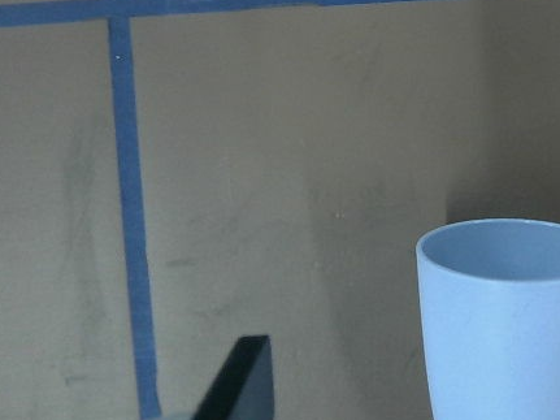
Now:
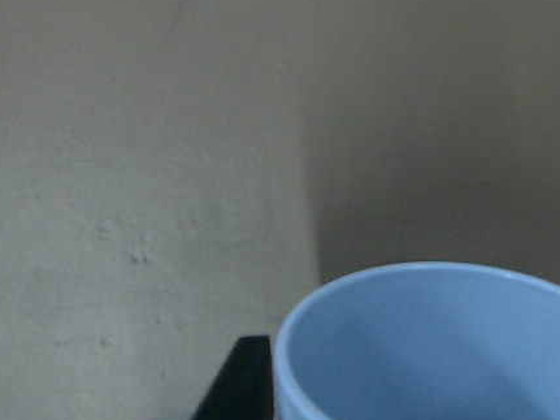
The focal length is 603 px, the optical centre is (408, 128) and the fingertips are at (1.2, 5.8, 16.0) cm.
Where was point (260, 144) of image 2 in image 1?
[408, 150]
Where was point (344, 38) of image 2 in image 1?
[458, 90]
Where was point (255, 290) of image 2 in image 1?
[401, 234]
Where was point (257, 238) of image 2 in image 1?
[404, 204]
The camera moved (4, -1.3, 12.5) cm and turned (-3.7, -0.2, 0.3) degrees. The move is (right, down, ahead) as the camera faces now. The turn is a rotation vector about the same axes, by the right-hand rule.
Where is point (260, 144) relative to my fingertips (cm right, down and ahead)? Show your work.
Same point in image 1: (408, 150)
Lens distortion: small
Without the rotation = (408, 150) rotated by (3.7, 0.2, -0.3) degrees = (410, 111)
Shift in x = 410 - 260 = 150 px
Pixels from centre = 410 - 408 = 2 px
Depth = (focal length · move right - pixels from centre · move ahead) / shift = (603 · 4 - 2 · 12.5) / 150 = (2412 - 25) / 150 = 2387 / 150 = 15.9 cm
Right of the camera = (x - centre x) · depth / focal length = (260 - 408) · 15.9 / 603 = -3.9 cm
Down from the camera = (y - centre y) · depth / focal length = (144 - 128) · 15.9 / 603 = 0.4 cm
Offset = (right, down, depth) - fingertips = (-3.9, 0.4, 15.9) - (1.2, 5.8, 16.0) = (-5.1, -5.4, -0.1) cm
Between the fingers? no
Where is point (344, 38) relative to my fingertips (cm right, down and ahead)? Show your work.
Same point in image 1: (458, 90)
Lens distortion: small
Without the rotation = (458, 90) rotated by (3.7, 0.2, -0.3) degrees = (460, 50)
Shift in x = 460 - 344 = 116 px
Pixels from centre = 460 - 408 = 52 px
Depth = (focal length · move right - pixels from centre · move ahead) / shift = (603 · 4 - 52 · 12.5) / 116 = (2412 - 650) / 116 = 1762 / 116 = 15.2 cm
Right of the camera = (x - centre x) · depth / focal length = (344 - 408) · 15.2 / 603 = -1.6 cm
Down from the camera = (y - centre y) · depth / focal length = (38 - 128) · 15.2 / 603 = -2.3 cm
Offset = (right, down, depth) - fingertips = (-1.6, -2.3, 15.2) - (1.2, 5.8, 16.0) = (-2.8, -8.1, -0.8) cm
Between the fingers? no
